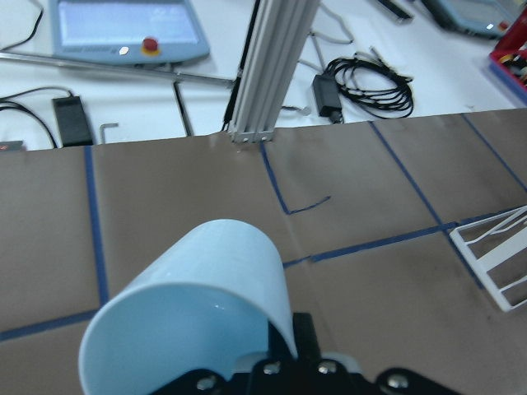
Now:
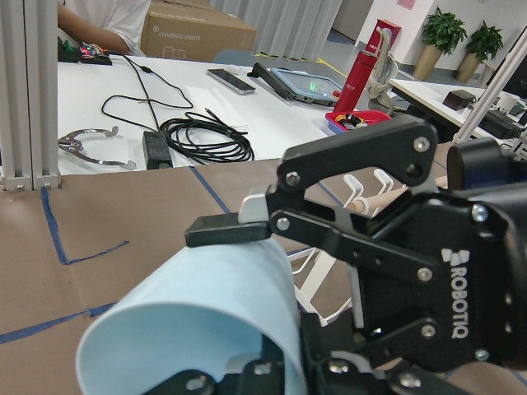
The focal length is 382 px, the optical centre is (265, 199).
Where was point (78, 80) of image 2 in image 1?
[248, 10]
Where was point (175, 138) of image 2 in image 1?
[342, 82]
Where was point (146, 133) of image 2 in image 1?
[318, 77]
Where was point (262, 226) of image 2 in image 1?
moved
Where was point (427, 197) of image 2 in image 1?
moved
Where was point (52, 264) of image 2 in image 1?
[279, 213]
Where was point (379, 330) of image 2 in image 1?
out of view
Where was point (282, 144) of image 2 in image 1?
[442, 89]
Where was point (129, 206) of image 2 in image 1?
[325, 163]
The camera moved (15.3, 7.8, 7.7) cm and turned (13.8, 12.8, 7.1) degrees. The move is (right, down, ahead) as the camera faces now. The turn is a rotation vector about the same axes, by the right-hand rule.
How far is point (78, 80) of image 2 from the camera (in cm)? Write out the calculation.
Same point in image 1: (248, 10)
Lens distortion: small
Corrected for the turn = (248, 10) rotated by (-13.8, -12.8, -7.1) degrees = (148, 118)
Shift in x = 148 - 78 = 70 px
Pixels from centre = 148 - 265 = -117 px
Depth = (focal length · move right - pixels from centre · move ahead) / shift = (382 · 15.3 - (-117) · 7.7) / 70 = (5844.6 - (-900.9)) / 70 = 6745.5 / 70 = 96.4 cm
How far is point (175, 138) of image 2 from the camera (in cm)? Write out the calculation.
Same point in image 1: (342, 82)
Lens distortion: small
Corrected for the turn = (342, 82) rotated by (-13.8, -12.8, -7.1) degrees = (245, 176)
Shift in x = 245 - 175 = 70 px
Pixels from centre = 245 - 265 = -20 px
Depth = (focal length · move right - pixels from centre · move ahead) / shift = (382 · 15.3 - (-20) · 7.7) / 70 = (5844.6 - (-154)) / 70 = 5998.6 / 70 = 85.7 cm
